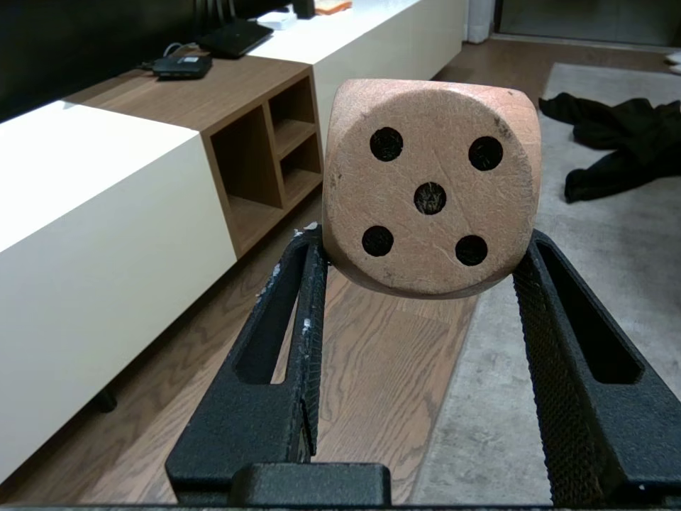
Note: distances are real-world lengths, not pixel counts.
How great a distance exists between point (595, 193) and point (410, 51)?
2.374 feet

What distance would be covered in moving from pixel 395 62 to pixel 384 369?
0.960 m

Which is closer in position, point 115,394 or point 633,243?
point 115,394

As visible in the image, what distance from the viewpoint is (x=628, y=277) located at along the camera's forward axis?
3.315ft

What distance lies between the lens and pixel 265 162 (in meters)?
1.049

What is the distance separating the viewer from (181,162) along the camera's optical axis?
786 millimetres

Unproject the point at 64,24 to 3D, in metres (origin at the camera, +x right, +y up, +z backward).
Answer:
(-0.536, 0.452, -0.951)

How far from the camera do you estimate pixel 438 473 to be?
0.728m

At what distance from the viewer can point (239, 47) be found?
44.15 inches

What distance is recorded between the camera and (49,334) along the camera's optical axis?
26.53 inches

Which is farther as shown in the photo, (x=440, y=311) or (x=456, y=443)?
(x=440, y=311)

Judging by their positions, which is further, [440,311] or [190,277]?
[440,311]

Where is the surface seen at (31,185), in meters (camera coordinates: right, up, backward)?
(-0.444, 0.101, -0.703)

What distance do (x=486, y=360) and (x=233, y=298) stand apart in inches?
22.79

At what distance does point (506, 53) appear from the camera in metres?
2.200

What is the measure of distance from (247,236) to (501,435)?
663 mm

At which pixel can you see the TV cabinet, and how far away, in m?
[66,213], 0.646 m

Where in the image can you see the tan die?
[430, 185]

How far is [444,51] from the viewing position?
1.730 m
